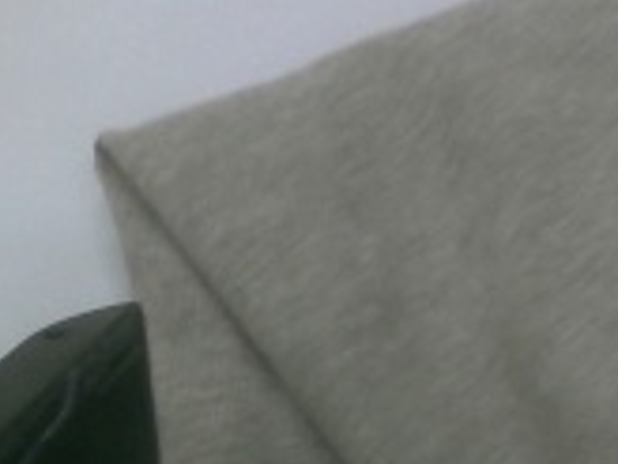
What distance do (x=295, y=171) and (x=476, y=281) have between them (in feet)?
0.12

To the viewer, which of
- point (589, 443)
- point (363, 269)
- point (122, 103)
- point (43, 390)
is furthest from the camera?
point (122, 103)

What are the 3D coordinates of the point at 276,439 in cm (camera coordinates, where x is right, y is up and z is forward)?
(-0.4, -3.0, 11.6)

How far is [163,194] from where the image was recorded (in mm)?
138

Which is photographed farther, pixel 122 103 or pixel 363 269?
pixel 122 103

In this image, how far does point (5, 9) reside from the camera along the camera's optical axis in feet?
0.64

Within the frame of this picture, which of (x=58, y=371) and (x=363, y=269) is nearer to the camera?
(x=58, y=371)

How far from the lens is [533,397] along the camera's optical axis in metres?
0.11

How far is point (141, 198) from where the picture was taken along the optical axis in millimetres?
140

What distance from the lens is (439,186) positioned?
0.13 m

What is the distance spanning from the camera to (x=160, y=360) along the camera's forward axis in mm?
126

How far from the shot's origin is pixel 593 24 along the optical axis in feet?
0.46

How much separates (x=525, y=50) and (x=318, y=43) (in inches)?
1.94

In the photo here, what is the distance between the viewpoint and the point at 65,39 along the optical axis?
0.18 meters

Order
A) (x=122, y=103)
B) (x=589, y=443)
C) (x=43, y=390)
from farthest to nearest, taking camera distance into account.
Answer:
(x=122, y=103) → (x=589, y=443) → (x=43, y=390)

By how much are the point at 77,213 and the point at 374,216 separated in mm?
58

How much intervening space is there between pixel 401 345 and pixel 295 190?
33 mm

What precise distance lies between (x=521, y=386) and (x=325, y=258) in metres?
0.04

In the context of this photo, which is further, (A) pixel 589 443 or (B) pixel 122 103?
(B) pixel 122 103

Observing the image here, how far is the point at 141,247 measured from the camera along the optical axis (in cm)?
13.7

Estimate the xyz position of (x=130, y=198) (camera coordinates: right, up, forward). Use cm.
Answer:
(-2.9, 0.5, 14.1)

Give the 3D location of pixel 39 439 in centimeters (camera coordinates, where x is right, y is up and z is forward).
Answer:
(-2.3, -1.8, 7.4)
